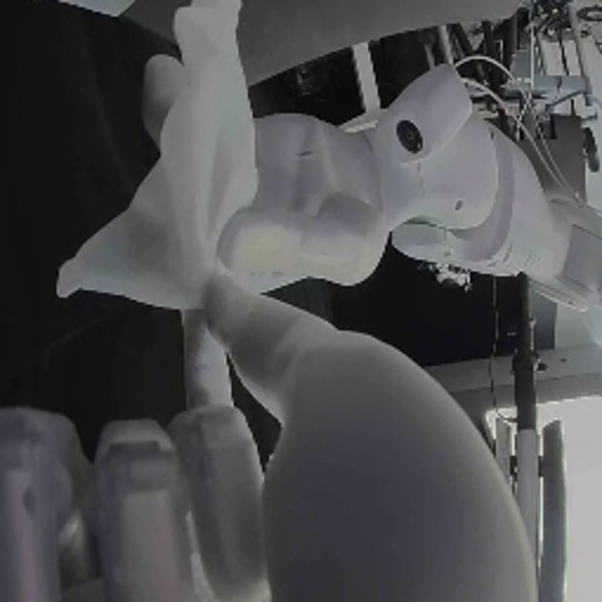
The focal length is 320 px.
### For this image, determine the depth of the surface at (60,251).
521mm

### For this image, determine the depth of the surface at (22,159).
447mm

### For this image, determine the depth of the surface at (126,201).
717mm

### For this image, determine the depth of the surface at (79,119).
585mm

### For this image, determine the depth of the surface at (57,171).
525mm

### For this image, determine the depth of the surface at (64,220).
537mm

